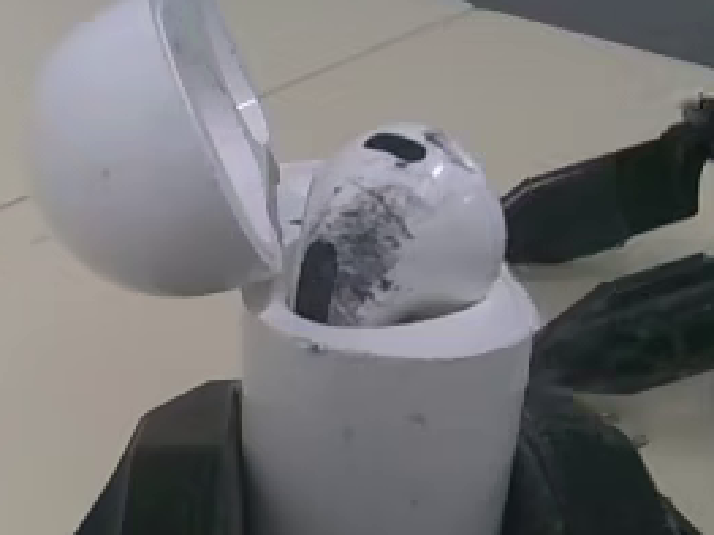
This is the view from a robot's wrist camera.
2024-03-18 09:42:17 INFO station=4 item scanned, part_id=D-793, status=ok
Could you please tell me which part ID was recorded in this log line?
The recorded part ID is D-793.
How far away does the case at x=378, y=465 sit from the point where this was shot?
Estimated at 70 millimetres.
Work out how far the case at x=378, y=465 is from point x=302, y=419.
Roughly 6 millimetres in a straight line.
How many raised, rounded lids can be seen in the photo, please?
One
What's the z-distance of point x=661, y=433 from the camera?
That's 264 millimetres.
Along the viewing direction, how far away is point x=302, y=419?
I'd say 71 millimetres.
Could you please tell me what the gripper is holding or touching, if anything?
A white container with a lid
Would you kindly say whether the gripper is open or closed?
Partly open, around an object
